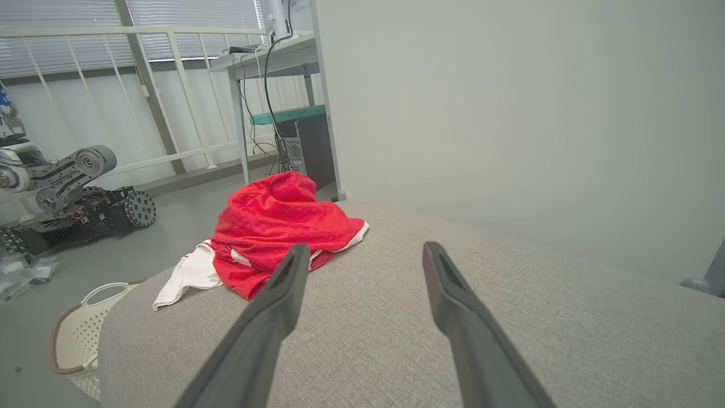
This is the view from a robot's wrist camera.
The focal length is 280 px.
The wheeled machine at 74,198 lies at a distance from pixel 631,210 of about 244 cm.
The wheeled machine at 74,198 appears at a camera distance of 159 cm.
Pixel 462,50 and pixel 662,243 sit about 53 cm from each other.
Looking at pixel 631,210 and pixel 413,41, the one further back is pixel 413,41.
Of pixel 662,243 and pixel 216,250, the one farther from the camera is pixel 662,243.
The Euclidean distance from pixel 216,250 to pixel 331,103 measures 70 cm.
